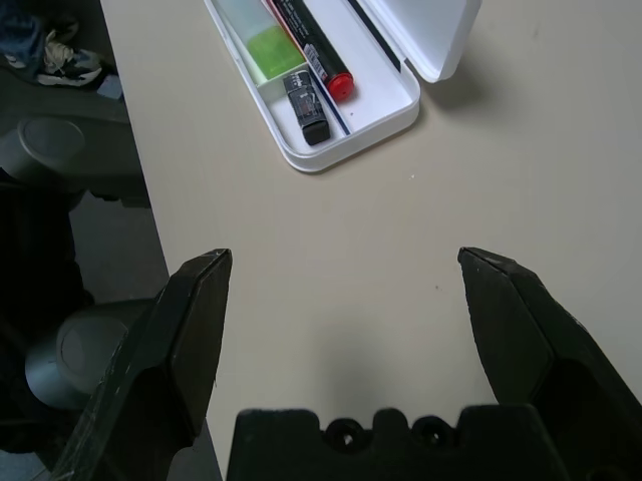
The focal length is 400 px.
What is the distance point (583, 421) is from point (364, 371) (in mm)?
123

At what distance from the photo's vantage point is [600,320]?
0.18 metres

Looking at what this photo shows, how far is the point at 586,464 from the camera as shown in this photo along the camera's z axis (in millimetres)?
71

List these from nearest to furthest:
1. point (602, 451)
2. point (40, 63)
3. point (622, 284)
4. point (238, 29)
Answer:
point (602, 451) → point (622, 284) → point (238, 29) → point (40, 63)

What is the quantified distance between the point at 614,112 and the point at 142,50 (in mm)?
300

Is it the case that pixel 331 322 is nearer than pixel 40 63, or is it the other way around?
pixel 331 322

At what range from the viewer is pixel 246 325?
0.21 metres

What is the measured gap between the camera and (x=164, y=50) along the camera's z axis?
0.914 ft

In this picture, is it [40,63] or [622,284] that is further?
[40,63]

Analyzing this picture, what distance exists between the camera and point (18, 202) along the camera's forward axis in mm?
377

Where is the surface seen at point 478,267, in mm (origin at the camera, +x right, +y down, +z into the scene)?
(46, 7, 110)

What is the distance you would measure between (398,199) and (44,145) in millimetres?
379

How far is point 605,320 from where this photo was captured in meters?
0.18

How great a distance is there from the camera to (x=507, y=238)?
0.20 meters

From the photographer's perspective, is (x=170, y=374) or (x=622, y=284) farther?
(x=622, y=284)

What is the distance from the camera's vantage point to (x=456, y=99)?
231 mm

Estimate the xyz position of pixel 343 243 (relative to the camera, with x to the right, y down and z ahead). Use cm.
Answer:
(1.6, 0.1, 21.3)

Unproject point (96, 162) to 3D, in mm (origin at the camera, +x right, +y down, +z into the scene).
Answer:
(-238, -87, 432)

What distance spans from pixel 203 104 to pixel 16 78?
59.89 inches

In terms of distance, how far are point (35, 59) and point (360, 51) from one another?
1411 millimetres

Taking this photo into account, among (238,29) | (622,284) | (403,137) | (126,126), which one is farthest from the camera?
(126,126)

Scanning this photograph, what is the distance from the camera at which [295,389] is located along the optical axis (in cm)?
19.2

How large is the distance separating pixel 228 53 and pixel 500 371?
10.16 inches
